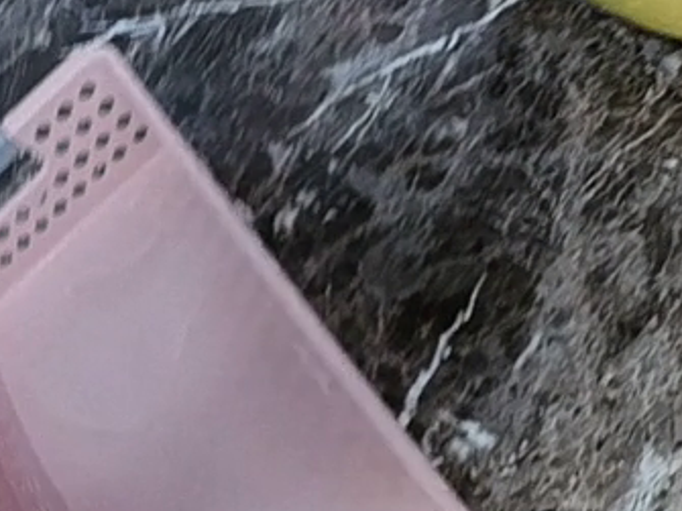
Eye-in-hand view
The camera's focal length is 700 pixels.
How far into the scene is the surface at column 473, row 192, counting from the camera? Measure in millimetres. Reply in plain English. The estimated depth of the surface at column 473, row 192 from the camera is 313 millimetres.
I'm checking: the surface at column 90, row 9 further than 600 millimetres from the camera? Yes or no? no
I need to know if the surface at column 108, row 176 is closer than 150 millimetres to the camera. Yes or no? no
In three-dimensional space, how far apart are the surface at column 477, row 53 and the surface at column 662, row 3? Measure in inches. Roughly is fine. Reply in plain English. Measured point to point, the surface at column 477, row 53 and the surface at column 662, row 3 are 4 inches apart.
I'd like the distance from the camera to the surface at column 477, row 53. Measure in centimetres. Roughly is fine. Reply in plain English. The camera is separated from the surface at column 477, row 53 by 33 centimetres.
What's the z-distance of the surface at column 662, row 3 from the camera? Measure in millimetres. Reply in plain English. The surface at column 662, row 3 sits 249 millimetres from the camera.
